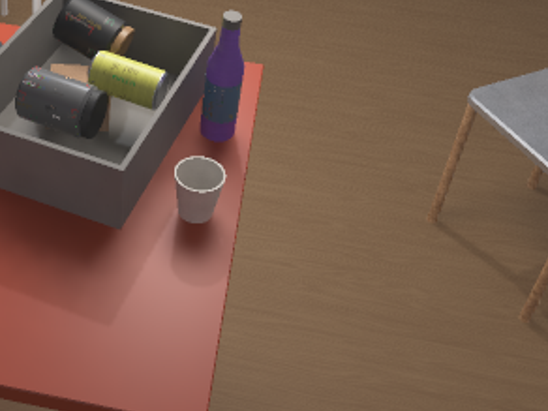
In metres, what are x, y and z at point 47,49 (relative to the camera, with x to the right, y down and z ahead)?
(-0.407, -0.280, 1.582)

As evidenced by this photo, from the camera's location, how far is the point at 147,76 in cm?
141.1

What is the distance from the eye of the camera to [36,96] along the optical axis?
1.338m

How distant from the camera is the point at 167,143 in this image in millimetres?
1455

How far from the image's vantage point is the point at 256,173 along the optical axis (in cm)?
275.1

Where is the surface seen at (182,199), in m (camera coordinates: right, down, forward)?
(-0.134, -0.008, 1.336)

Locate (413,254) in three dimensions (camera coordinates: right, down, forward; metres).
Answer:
(0.381, 0.131, 2.614)

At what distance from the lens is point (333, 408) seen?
2218 mm

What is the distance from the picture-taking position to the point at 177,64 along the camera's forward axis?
63.11 inches

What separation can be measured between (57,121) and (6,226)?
0.580 ft

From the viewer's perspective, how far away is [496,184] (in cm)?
287.6

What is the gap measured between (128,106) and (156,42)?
0.135m

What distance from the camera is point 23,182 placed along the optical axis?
4.376 ft

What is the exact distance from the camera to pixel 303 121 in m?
2.962
